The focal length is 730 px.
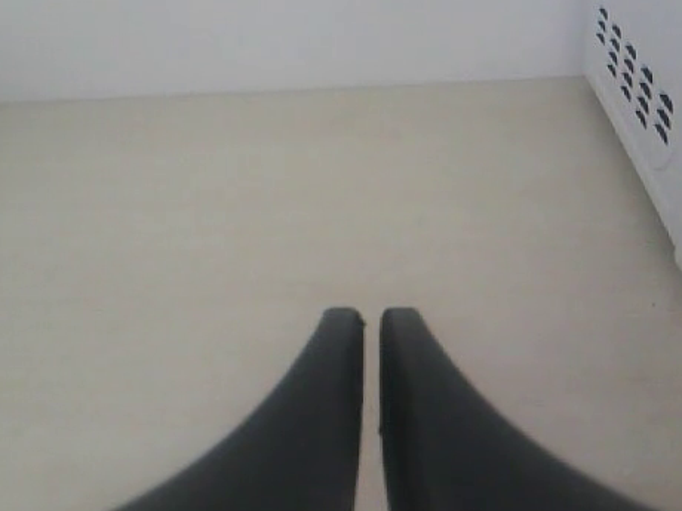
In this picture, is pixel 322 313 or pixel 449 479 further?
pixel 322 313

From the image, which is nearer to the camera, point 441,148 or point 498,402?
point 498,402

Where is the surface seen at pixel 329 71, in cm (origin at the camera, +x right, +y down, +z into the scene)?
(-1.0, -16.7, 65.3)

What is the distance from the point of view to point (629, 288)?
41.4 cm

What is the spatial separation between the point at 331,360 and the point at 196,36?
1.959 feet

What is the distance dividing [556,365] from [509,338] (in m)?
0.03

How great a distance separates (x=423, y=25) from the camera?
62.0cm

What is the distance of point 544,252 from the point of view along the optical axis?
1.466 feet

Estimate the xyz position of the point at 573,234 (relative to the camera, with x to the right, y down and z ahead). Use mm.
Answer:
(147, -13, 458)

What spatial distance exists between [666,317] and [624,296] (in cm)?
2.5

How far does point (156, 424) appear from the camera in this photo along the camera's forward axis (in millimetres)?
367

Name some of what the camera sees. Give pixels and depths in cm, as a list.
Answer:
- bare counter [200,212]: 51.8 cm

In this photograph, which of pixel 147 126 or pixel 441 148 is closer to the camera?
pixel 441 148

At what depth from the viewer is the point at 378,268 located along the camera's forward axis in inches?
17.64

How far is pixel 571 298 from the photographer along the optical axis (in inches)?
16.20

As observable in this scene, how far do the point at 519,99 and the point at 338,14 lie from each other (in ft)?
0.57

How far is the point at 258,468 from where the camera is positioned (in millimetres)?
71

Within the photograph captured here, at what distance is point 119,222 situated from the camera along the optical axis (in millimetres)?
516
